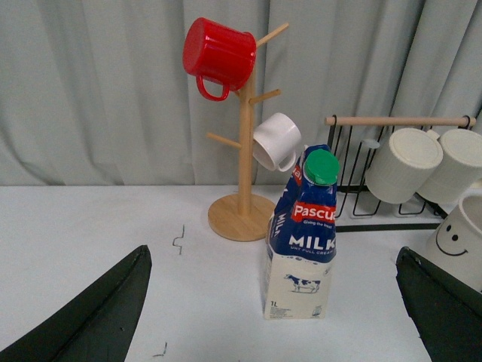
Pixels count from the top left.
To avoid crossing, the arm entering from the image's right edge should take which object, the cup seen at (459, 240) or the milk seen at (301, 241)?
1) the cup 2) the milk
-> 1) the cup
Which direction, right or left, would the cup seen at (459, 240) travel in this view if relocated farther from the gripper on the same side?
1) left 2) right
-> 2) right
